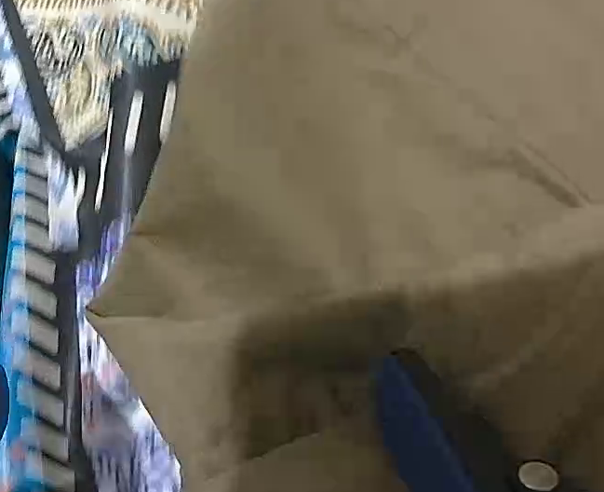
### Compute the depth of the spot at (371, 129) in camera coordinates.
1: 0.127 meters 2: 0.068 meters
1

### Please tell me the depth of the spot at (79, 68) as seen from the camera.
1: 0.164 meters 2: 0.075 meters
1

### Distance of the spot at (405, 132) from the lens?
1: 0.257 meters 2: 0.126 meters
2

